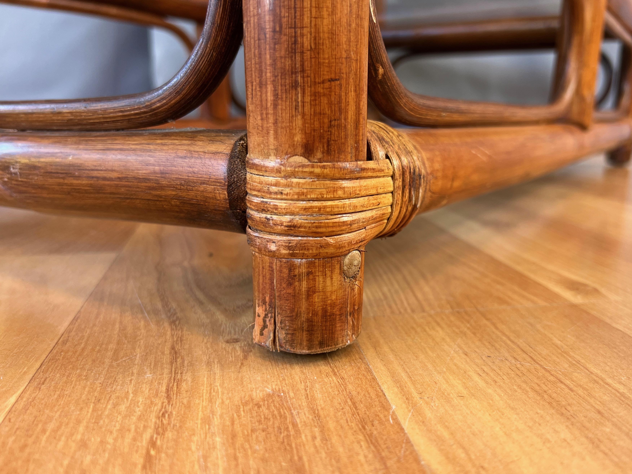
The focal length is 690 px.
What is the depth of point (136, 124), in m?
0.27
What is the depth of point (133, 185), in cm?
25.9
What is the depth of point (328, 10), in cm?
22.1
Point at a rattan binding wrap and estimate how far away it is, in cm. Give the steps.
Location: (333, 199)
Opposite edges: (249, 224), (423, 172)
Apparent size = √((423 − 249)² + (224 − 172)²) = 182 px
Physical size ≈ 6.2 cm
Distance from the camera = focal length × physical size ÷ apparent size = 690 × 6.2 ÷ 182 = 23.5 cm
